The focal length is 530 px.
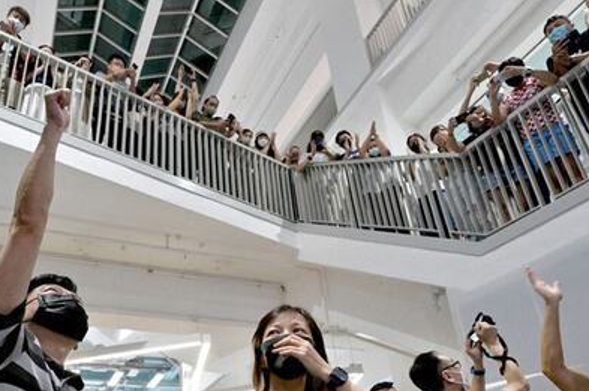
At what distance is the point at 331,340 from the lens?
7565mm

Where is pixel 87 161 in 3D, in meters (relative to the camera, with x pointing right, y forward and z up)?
(-2.25, 5.73, 0.35)

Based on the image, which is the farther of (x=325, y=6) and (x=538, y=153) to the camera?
(x=325, y=6)

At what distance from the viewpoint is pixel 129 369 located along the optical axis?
47.5 feet

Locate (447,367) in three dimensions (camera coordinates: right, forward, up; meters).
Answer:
(0.81, 2.78, -0.92)

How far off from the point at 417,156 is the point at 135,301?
4212mm

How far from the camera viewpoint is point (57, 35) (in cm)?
1465

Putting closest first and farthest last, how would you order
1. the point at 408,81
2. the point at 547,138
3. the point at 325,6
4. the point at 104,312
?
1. the point at 547,138
2. the point at 104,312
3. the point at 408,81
4. the point at 325,6

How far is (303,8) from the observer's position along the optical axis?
14.2m

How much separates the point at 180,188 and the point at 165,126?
1040mm

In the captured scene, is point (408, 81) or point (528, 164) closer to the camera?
point (528, 164)

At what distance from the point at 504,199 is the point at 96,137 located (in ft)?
14.8

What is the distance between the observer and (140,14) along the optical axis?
14.7m

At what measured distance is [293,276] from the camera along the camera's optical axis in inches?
330

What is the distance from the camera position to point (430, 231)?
6.14 m

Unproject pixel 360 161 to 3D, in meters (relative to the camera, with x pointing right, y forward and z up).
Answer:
(0.83, 7.11, 0.40)

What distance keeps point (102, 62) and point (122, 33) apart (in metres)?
1.37

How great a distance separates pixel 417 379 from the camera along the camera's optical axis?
286 centimetres

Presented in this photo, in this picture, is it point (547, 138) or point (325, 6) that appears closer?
point (547, 138)

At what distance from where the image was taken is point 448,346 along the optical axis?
6650 mm

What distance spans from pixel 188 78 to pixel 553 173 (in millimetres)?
13434

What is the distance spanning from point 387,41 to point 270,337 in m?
10.7

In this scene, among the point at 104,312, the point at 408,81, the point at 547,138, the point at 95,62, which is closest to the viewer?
the point at 547,138
